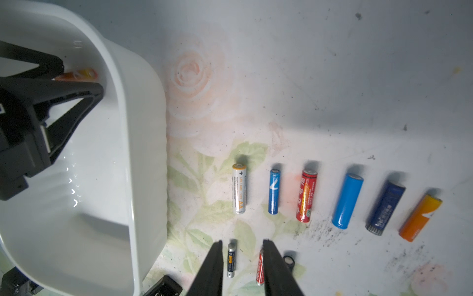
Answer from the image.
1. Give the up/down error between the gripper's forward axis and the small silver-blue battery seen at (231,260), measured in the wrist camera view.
0.109m down
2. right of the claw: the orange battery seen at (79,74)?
No
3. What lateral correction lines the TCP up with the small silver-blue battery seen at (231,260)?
0.009m to the left
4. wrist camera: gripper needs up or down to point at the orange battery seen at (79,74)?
Up
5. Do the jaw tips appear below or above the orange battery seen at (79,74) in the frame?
Below
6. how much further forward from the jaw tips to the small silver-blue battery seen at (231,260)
0.062m
